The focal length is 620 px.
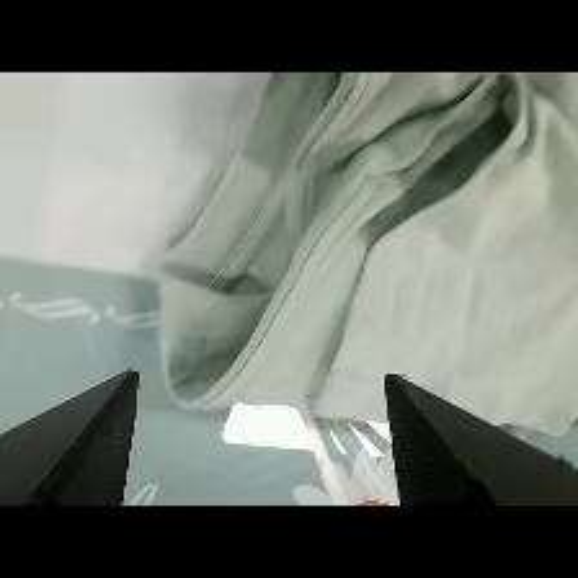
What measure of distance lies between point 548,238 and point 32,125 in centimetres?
24.8

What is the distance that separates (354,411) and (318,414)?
2.0 cm

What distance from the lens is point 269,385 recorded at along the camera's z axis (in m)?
0.294

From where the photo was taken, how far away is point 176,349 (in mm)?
271

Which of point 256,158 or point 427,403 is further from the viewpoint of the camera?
point 256,158

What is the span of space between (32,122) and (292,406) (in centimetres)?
17.7

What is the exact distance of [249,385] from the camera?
28.4 centimetres

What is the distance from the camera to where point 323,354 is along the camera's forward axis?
298 millimetres

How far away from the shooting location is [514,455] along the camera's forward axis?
81 mm

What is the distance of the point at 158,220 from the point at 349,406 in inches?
5.52

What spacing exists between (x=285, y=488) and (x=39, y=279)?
6.87 inches

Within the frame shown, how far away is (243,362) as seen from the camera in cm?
27.1

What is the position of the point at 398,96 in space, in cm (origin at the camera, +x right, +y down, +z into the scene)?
(5.3, -8.2, 25.2)

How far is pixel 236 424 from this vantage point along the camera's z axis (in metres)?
0.306

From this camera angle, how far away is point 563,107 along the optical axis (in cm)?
28.0

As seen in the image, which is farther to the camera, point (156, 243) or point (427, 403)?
point (156, 243)

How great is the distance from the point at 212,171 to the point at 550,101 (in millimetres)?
158

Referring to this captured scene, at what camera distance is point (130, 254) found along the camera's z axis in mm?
250

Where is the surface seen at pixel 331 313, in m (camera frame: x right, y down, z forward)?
(0.029, 0.007, 0.287)

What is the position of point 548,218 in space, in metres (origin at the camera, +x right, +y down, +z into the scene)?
(0.139, -0.041, 0.310)
